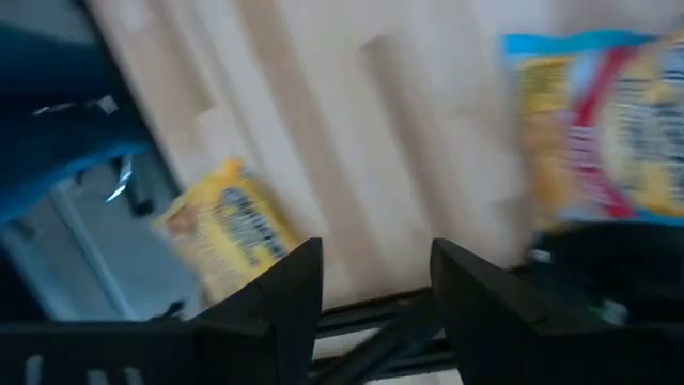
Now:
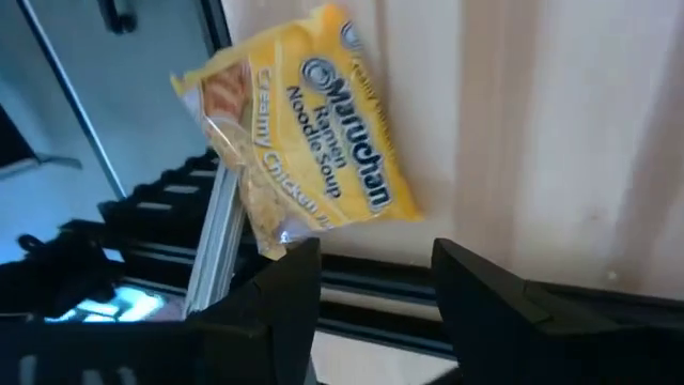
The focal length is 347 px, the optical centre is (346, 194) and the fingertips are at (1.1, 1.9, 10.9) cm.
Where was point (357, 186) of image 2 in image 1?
[268, 254]
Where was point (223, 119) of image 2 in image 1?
[182, 236]
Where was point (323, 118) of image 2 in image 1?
[237, 219]
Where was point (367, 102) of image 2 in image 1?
[261, 203]
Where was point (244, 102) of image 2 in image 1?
[192, 223]
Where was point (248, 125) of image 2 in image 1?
[196, 235]
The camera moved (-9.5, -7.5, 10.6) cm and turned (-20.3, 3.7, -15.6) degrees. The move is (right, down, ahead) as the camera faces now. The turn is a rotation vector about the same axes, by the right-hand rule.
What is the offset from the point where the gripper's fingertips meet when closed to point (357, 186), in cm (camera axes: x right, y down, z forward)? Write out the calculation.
In image 1: (268, 254)
Lens distortion: small
Corrected for the turn = (268, 254) rotated by (20.3, -3.7, 15.6) degrees = (246, 104)
Disparity in x = 246 − 357 = -111 px
Pixels from centre = 246 − 346 = -100 px
Depth = (focal length × move right − pixels from centre × move ahead) ÷ disparity = (347 × (-9.5) − (-100) × 10.6) ÷ (-111) = (-3296.5 − (-1060)) ÷ (-111) = -2236.5 ÷ (-111) = 20.1 cm
Right of the camera = (x − centre x) × depth ÷ focal length = (357 − 346) × 20.1 ÷ 347 = 0.6 cm
Down from the camera = (y − centre y) × depth ÷ focal length = (186 − 194) × 20.1 ÷ 347 = -0.5 cm
Offset = (right, down, depth) − fingertips = (0.6, -0.5, 20.1) − (1.1, 1.9, 10.9) = (-0.5, -2.4, 9.2) cm
Between the fingers? no
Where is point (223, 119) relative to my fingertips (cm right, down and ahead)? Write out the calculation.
In image 1: (182, 236)
Lens distortion: small
Corrected for the turn = (182, 236) rotated by (20.3, -3.7, 15.6) degrees = (157, 59)
Disparity in x = 157 − 223 = -66 px
Pixels from centre = 157 − 346 = -189 px
Depth = (focal length × move right − pixels from centre × move ahead) ÷ disparity = (347 × (-9.5) − (-189) × 10.6) ÷ (-66) = (-3296.5 − (-2003.4)) ÷ (-66) = -1293.1 ÷ (-66) = 19.6 cm
Right of the camera = (x − centre x) × depth ÷ focal length = (223 − 346) × 19.6 ÷ 347 = -6.9 cm
Down from the camera = (y − centre y) × depth ÷ focal length = (119 − 194) × 19.6 ÷ 347 = -4.2 cm
Offset = (right, down, depth) − fingertips = (-6.9, -4.2, 19.6) − (1.1, 1.9, 10.9) = (-8.0, -6.1, 8.7) cm
Between the fingers? no
